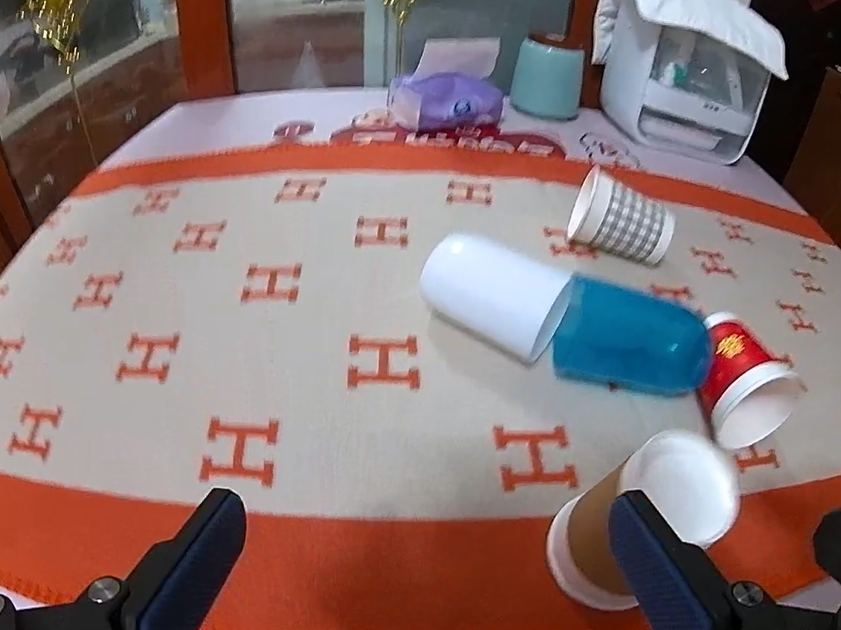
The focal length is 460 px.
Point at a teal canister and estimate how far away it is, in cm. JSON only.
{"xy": [545, 86], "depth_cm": 58.4}
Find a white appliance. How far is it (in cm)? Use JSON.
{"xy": [691, 60], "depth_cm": 49.1}
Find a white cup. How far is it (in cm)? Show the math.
Position in the image: (508, 298)
Edges: (427, 258), (558, 323)
Apparent size = √((558 - 427)² + (323 - 258)²) = 146 px
Physical size ≈ 9.6 cm
Depth = focal length × physical size / apparent size = 460 × 9.6 / 146 = 30.2 cm
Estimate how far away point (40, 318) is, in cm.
31.0
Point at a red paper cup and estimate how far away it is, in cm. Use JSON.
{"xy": [761, 402], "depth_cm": 25.2}
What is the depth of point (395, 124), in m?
0.566
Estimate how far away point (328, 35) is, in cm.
63.3
